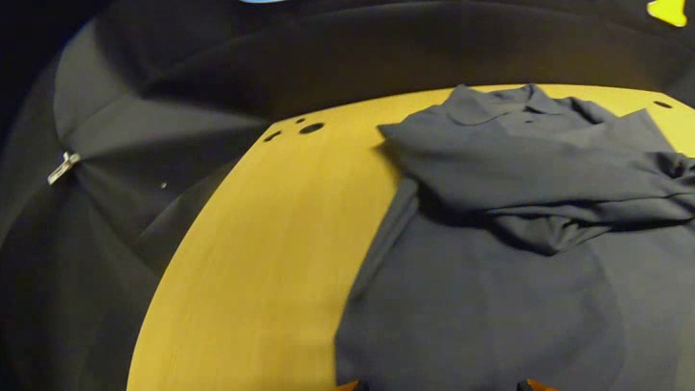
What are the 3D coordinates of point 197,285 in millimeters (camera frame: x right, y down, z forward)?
(-186, 105, 322)

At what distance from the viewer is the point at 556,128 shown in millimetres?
387

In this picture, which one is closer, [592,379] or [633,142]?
[592,379]

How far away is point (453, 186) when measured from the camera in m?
0.261

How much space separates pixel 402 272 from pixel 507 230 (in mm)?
97

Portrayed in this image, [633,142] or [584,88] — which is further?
[584,88]

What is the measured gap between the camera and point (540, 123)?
415mm

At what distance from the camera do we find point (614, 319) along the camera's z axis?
0.130 metres

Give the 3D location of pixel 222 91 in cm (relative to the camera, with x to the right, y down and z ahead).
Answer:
(-32.3, -29.4, 67.3)

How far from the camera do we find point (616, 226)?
0.621 ft

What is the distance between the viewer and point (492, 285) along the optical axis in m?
0.196

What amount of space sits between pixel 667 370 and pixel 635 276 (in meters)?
0.092

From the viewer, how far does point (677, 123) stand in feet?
1.158

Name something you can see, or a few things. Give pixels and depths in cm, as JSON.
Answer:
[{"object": "dark grey collared shirt", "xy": [504, 303], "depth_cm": 17.9}, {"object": "black cloth booth wall", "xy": [427, 44], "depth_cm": 58.4}]

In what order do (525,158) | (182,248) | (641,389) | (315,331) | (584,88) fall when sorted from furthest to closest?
(584,88), (182,248), (525,158), (315,331), (641,389)

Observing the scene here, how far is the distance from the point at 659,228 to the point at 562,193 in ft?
0.373

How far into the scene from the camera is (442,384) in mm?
146

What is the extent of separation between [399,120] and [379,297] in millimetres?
427
